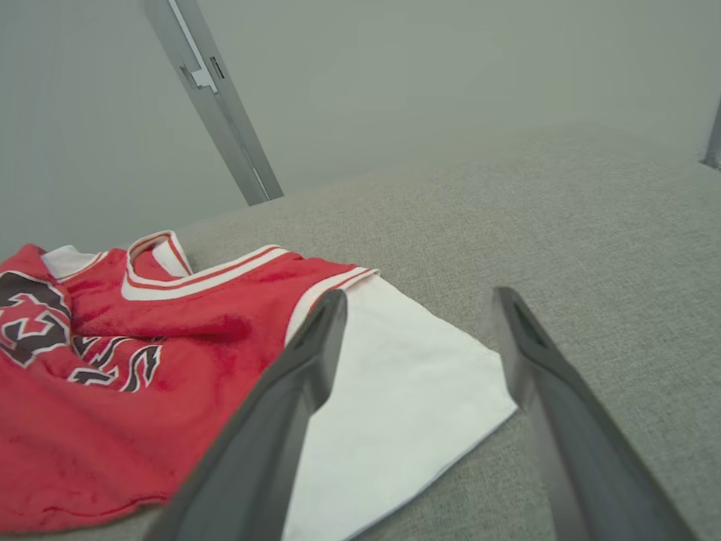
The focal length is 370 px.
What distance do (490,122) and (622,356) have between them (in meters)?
0.632

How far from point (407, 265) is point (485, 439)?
0.131m

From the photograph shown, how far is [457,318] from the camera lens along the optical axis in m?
0.209

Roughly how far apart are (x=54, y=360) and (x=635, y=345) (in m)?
0.319

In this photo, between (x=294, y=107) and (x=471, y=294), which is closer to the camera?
(x=471, y=294)

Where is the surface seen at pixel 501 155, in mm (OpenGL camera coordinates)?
(147, 120, -371)

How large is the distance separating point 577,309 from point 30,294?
369 millimetres

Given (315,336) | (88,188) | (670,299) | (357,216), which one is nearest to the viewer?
(315,336)

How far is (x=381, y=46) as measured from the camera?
61.8cm

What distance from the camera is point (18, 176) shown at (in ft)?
2.327

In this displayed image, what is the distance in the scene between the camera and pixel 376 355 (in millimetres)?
196

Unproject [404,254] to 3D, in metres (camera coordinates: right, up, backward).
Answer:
(0.033, 0.012, -0.271)

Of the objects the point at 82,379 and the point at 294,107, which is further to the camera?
the point at 294,107

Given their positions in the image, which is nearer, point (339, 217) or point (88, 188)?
point (339, 217)

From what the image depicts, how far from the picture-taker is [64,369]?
9.08 inches

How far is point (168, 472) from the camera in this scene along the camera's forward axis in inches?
7.12

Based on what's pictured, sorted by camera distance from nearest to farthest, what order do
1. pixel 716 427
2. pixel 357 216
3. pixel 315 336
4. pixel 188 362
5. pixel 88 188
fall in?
1. pixel 315 336
2. pixel 716 427
3. pixel 188 362
4. pixel 357 216
5. pixel 88 188

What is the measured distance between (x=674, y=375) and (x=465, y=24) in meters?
0.644

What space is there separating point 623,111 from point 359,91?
52.6cm

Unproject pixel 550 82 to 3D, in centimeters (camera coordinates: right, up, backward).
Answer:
(35.3, 35.1, -64.7)

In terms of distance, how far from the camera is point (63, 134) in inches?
26.48

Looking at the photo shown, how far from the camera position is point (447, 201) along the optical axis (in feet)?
1.037

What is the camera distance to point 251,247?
0.343m
